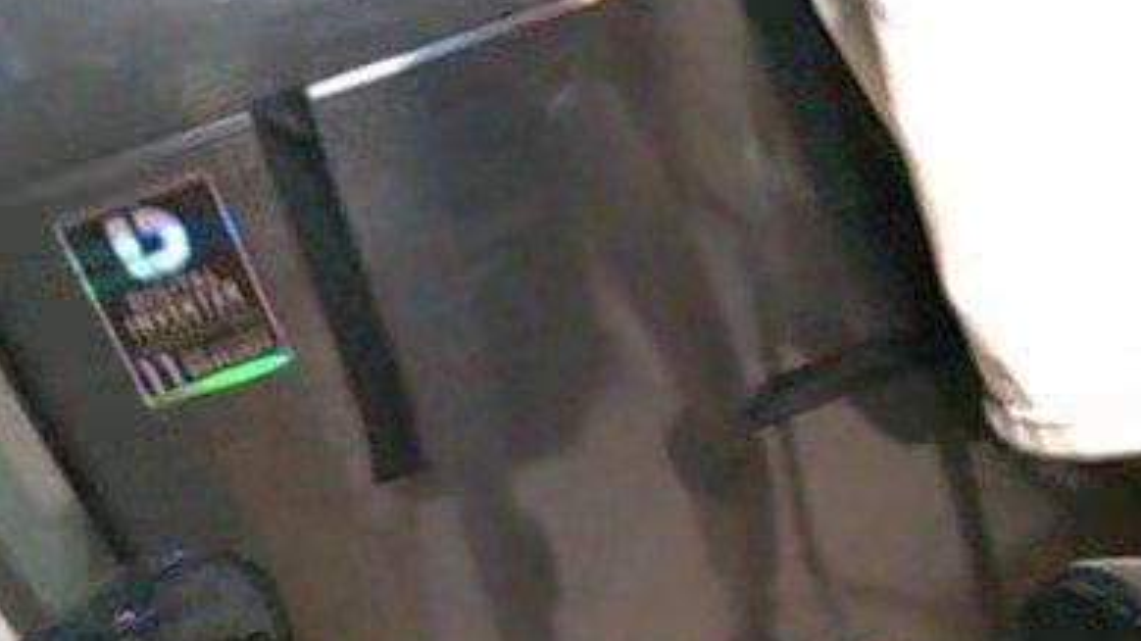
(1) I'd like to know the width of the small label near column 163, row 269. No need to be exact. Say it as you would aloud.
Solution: Four centimetres
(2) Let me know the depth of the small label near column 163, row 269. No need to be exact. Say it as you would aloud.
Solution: Thirty-five centimetres
